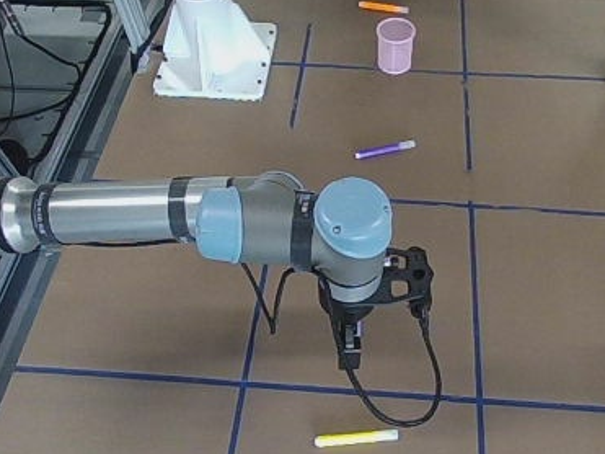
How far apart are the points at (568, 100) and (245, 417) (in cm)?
99.9
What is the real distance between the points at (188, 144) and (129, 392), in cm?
55.9
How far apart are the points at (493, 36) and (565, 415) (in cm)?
96.5
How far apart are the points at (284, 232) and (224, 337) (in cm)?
55.3
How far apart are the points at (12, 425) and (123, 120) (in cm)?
68.5
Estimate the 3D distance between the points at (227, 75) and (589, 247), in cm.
90.2
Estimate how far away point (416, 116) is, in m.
1.388
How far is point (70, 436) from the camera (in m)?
0.977
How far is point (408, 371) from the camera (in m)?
1.032
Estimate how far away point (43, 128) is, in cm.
234.3
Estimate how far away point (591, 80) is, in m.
1.452
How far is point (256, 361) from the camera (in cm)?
105.0
